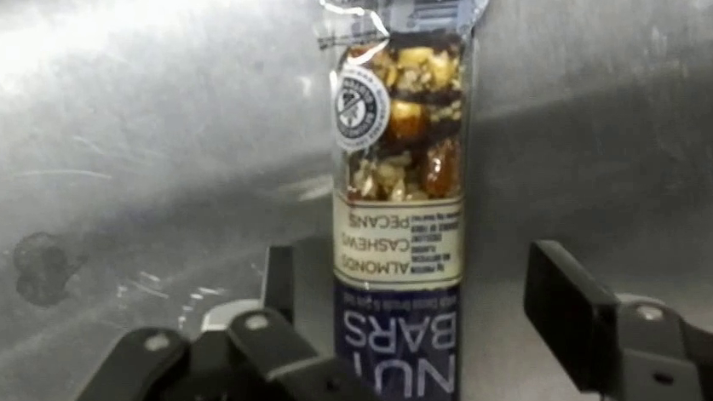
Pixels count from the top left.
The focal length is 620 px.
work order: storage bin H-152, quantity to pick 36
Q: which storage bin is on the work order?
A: the work order lists storage bin H-152.
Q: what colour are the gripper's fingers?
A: black
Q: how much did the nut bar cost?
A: i can't tell the price of the nut bar from the photo.
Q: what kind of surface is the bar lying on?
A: a scuffed, shiny metal surface
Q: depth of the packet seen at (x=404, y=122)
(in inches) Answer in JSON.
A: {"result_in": 6.1}
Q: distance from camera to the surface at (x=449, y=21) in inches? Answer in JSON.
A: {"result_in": 6.1}
